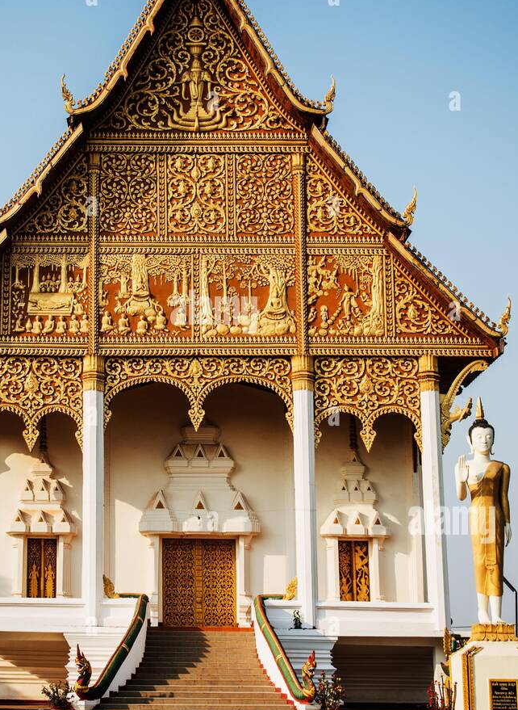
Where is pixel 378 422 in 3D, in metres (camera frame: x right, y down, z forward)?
(2.47, 1.39, 25.58)

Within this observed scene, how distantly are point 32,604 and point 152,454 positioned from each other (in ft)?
14.9

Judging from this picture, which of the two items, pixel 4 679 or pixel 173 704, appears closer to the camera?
pixel 173 704

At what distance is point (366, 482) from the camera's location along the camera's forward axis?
2506cm

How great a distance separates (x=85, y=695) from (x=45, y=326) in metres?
6.99

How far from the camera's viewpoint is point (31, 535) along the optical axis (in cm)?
2423

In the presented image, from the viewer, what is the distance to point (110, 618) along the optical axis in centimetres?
2212

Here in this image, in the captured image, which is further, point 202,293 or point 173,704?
point 202,293

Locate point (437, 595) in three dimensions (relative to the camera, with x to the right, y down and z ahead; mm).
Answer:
(3268, 4400, 22560)

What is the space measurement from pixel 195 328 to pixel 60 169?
4.10 metres

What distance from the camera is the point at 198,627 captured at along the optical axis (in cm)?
2420

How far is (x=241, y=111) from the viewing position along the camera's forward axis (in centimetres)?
2411

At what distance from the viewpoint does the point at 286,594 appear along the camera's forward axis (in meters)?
22.7

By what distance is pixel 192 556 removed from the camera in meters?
24.9

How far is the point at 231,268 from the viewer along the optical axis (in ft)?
75.9

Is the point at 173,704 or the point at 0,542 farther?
the point at 0,542

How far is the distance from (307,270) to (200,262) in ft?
6.65

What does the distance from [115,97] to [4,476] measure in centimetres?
792

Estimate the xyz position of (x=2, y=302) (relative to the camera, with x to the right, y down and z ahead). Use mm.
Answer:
(-4782, -980, 22696)

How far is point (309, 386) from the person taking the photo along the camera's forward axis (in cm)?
2258

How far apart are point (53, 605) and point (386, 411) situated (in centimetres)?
705
